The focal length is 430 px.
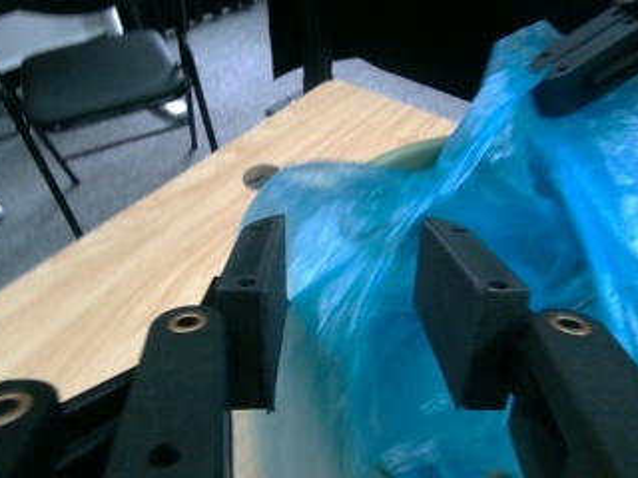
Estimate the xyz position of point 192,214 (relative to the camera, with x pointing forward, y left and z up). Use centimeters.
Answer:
(48.3, 14.2, 2.8)

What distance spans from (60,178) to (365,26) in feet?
3.748

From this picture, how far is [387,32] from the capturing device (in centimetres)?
136.9

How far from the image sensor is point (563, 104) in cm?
17.7

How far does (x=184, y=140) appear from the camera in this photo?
5.236ft

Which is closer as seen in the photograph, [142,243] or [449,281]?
[449,281]

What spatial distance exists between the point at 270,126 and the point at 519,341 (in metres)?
0.562

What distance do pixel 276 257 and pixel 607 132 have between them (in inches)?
6.29

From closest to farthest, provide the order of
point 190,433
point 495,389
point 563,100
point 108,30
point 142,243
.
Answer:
point 190,433 < point 495,389 < point 563,100 < point 142,243 < point 108,30

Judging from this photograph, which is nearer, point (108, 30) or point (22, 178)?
point (22, 178)

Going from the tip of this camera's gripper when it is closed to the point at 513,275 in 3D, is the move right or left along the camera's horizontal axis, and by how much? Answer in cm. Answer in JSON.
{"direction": "right", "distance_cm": 2.7}

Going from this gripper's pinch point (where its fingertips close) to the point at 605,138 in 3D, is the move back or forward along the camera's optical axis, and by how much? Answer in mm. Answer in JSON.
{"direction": "forward", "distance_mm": 62}

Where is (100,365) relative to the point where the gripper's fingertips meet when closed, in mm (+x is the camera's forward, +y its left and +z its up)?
(248, 192, -99)

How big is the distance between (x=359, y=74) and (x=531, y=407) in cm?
194.0

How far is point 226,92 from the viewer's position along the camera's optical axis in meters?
1.827

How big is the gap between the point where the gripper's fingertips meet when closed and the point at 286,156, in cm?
45.6

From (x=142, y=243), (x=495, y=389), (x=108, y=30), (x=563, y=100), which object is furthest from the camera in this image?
(x=108, y=30)

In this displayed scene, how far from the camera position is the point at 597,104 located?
181 millimetres

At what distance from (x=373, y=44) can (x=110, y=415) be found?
1532mm

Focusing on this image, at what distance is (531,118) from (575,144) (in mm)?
21

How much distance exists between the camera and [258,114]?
1705mm

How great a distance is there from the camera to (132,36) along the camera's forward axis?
1.194m

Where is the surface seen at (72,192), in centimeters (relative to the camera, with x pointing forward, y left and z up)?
(142.1, 81.9, 15.6)

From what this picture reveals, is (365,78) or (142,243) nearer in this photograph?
(142,243)

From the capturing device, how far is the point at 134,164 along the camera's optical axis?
1510mm

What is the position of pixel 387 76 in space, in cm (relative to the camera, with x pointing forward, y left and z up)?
(184.5, -29.2, 69.2)

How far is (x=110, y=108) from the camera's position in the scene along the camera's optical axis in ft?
3.257
